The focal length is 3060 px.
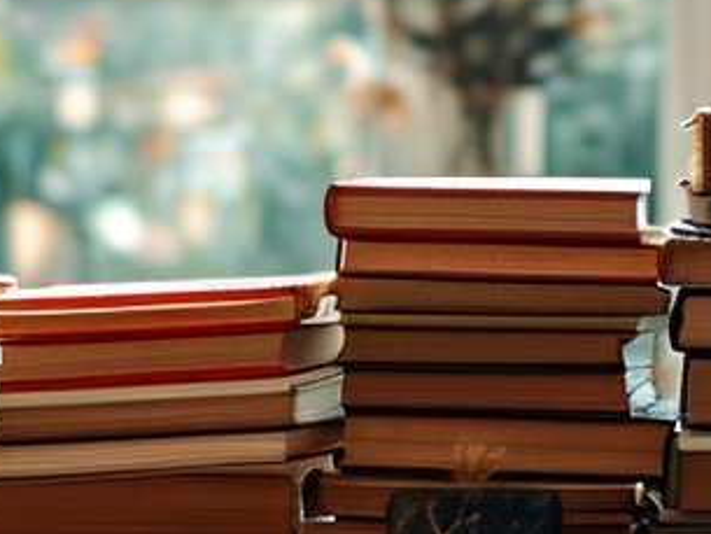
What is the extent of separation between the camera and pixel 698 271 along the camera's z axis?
1397 mm

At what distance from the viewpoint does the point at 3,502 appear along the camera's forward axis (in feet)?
4.76

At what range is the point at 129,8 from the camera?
3.55 metres

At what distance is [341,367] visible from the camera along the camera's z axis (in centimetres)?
146

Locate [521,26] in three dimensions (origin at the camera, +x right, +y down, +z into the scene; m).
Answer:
(0.18, -0.26, 3.26)

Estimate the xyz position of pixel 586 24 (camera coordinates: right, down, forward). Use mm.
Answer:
(247, -257, 3246)

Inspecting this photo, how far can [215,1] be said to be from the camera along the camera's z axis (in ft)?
11.6

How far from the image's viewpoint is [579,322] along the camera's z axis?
1.41 metres

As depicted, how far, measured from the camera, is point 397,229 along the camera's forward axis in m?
1.42

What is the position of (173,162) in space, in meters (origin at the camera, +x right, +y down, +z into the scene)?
(-0.21, -0.12, 3.55)

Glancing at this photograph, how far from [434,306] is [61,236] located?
2167 millimetres

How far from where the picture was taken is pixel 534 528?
133cm

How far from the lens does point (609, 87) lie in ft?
11.3
